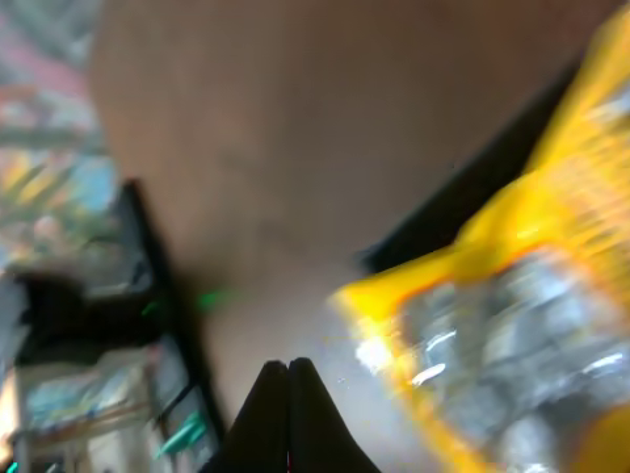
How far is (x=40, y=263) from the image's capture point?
5.121 ft

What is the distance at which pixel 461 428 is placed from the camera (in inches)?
5.90

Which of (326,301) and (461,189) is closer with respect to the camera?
(461,189)

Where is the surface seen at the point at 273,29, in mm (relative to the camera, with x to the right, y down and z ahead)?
(-36, -177, 361)

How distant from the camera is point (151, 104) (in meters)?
0.54

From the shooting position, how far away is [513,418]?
13.8cm

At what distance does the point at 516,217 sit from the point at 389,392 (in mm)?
177

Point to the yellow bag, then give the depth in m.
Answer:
(549, 289), 0.134 m

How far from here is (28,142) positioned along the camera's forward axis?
112.3 centimetres

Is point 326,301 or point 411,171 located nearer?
point 411,171

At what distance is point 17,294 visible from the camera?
0.37m

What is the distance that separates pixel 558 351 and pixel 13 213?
1.57m

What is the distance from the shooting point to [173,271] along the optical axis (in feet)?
1.62

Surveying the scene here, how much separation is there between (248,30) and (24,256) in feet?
4.97

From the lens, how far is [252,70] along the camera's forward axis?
38.3 cm

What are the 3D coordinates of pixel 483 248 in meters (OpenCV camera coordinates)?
(0.057, 0.004, 0.150)

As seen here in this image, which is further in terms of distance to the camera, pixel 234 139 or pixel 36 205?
pixel 36 205

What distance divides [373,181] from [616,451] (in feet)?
0.65
